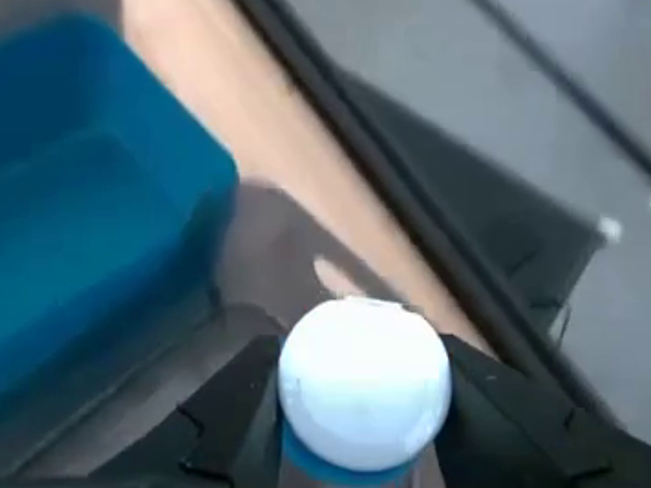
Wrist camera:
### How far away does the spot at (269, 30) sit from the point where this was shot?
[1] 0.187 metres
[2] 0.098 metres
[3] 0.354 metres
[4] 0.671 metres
3

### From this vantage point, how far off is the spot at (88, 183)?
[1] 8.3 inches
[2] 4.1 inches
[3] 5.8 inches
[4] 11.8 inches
4

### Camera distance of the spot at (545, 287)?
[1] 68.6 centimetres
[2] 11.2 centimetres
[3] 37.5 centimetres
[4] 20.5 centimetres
1

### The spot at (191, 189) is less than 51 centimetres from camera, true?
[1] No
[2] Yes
2

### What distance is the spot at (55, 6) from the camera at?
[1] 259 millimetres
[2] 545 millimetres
1

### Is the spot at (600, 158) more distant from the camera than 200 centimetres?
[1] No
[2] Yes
1

